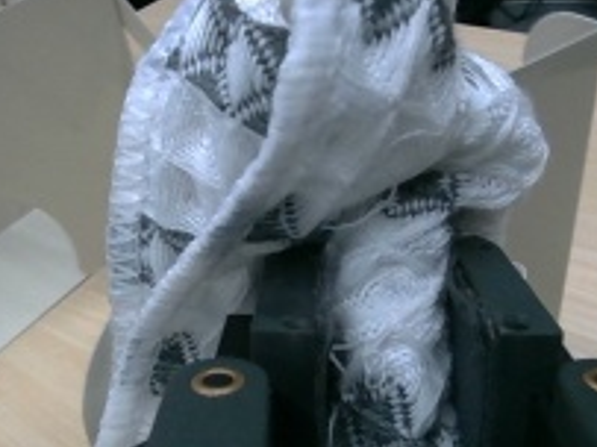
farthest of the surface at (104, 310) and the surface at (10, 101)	The surface at (104, 310).
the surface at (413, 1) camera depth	74 mm.
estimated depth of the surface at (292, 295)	80 mm.
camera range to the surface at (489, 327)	74 mm.
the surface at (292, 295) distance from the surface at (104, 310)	283 mm.
